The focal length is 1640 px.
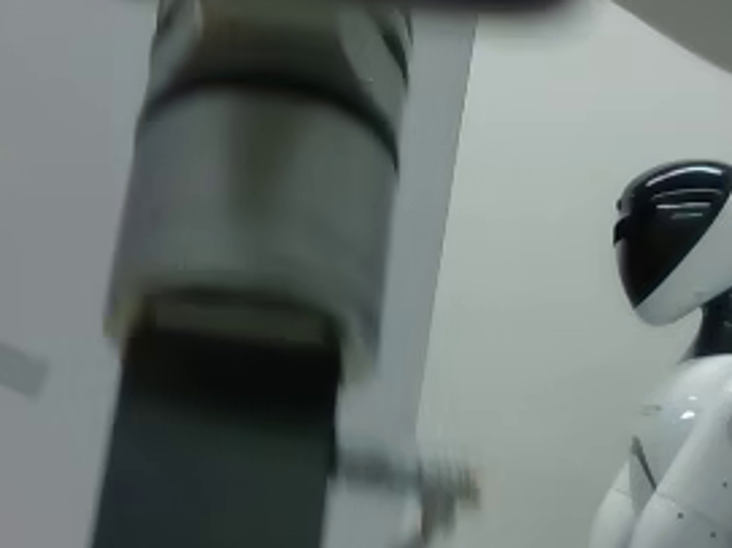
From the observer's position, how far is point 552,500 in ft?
8.33

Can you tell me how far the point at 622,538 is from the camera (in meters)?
2.10

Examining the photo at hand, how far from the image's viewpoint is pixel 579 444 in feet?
8.38

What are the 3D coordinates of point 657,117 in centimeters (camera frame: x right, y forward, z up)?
(44.4, 261.5, 24.1)

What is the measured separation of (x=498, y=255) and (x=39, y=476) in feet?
5.96

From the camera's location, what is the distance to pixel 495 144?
260.0 cm

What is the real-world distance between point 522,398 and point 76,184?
1791mm

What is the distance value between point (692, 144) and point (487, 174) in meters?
0.31

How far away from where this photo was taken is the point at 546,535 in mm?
2527

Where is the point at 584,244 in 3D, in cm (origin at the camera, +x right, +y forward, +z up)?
(33.3, 259.0, 4.5)

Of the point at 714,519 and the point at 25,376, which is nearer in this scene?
the point at 25,376

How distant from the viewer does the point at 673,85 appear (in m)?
2.62

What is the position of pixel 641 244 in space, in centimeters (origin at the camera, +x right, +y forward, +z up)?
(33.0, 204.7, 3.6)

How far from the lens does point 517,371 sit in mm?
2563

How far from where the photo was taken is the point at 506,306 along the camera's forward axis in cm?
257.4

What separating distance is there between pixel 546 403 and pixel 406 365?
176.6 centimetres

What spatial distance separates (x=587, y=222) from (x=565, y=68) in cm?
24.3

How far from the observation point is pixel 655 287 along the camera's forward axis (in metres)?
2.04

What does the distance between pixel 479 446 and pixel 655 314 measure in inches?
22.87
